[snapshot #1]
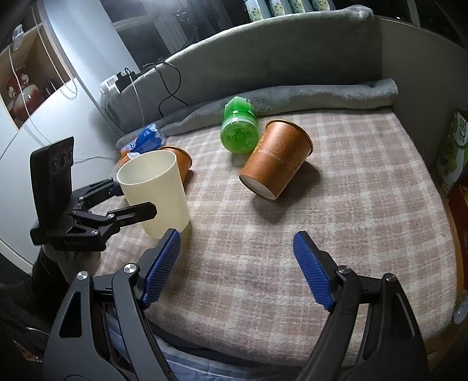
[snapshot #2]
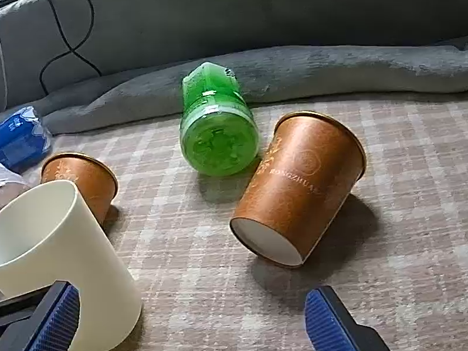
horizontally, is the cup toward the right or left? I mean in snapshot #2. Right.
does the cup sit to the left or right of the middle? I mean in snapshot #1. Left.
